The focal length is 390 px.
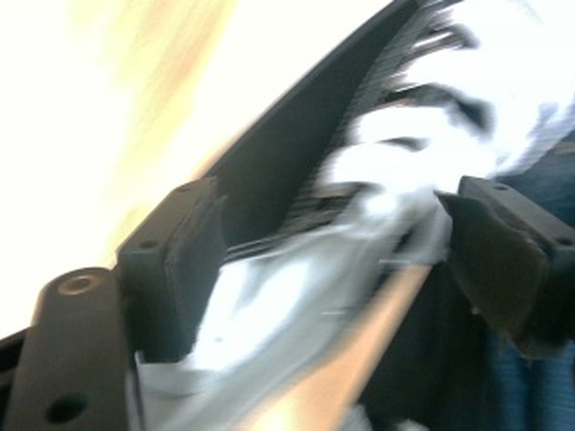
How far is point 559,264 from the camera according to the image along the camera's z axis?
68 mm

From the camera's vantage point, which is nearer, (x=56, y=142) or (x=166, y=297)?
(x=166, y=297)

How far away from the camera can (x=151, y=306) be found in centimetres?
7.6

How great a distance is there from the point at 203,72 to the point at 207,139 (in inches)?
1.07

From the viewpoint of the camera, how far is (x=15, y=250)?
0.163 m

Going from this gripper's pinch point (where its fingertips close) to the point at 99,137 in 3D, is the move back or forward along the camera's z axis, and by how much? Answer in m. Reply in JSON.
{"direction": "forward", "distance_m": 0.055}

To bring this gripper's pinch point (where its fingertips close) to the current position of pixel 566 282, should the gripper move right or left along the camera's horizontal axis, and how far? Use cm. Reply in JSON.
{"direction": "right", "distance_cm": 4.0}

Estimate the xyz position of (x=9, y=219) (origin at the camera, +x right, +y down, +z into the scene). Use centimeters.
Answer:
(-11.0, 0.2, 16.1)

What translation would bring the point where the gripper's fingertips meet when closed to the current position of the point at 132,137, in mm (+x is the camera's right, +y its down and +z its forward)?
(-75, -27, 56)

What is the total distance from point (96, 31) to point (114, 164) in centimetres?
5.2

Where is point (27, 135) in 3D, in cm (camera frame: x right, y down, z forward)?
(-10.1, -3.1, 15.8)

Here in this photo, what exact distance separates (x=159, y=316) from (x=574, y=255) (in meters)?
0.078

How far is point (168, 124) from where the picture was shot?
6.46 inches

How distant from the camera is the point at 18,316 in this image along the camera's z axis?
166mm

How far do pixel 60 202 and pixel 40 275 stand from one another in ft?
0.104

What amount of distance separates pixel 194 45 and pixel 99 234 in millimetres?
87

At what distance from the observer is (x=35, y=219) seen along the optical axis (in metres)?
0.163

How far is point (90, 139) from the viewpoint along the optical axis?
161 millimetres

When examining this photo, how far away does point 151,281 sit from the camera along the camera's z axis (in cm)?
7.4

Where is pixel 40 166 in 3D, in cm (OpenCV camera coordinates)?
(-9.8, -2.0, 16.0)

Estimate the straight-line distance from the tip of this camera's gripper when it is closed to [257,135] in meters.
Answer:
0.070

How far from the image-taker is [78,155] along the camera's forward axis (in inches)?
6.36

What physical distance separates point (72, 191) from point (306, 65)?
11.0 cm

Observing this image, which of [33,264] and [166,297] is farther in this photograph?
[33,264]
